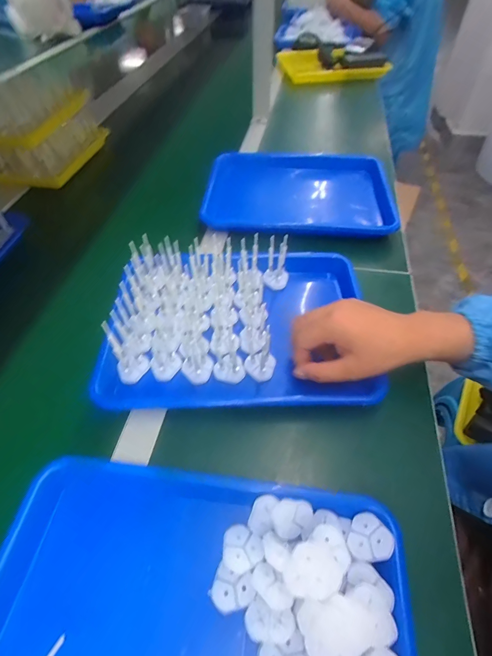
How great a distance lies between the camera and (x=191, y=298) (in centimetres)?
48.1

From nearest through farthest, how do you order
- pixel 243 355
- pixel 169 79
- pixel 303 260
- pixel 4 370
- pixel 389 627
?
pixel 389 627 → pixel 243 355 → pixel 303 260 → pixel 4 370 → pixel 169 79

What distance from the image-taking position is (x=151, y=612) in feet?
0.948

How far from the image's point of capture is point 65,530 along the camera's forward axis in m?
0.310

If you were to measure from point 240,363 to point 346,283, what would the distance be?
218 millimetres

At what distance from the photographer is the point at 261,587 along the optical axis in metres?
0.275

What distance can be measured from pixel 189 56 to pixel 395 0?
94.6 cm

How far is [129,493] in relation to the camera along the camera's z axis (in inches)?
12.81

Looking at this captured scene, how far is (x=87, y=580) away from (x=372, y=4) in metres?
1.895

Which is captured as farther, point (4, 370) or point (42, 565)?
point (4, 370)

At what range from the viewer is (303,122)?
4.287ft

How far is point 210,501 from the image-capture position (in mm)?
329

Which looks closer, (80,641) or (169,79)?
(80,641)

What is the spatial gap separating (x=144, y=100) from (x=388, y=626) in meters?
2.136

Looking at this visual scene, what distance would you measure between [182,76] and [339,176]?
1.516 m

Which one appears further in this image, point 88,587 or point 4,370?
point 4,370

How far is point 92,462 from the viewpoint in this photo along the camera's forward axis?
0.334 m

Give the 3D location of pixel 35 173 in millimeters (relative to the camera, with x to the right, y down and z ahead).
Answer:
(-426, -313, 702)

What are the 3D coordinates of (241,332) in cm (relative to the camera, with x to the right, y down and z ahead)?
(-0.6, 0.6, 45.0)

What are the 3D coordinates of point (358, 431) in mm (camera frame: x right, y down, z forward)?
(133, 122, 408)

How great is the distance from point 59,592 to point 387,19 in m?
1.912

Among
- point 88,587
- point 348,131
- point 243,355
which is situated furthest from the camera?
point 348,131

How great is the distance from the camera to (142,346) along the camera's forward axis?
0.427 metres
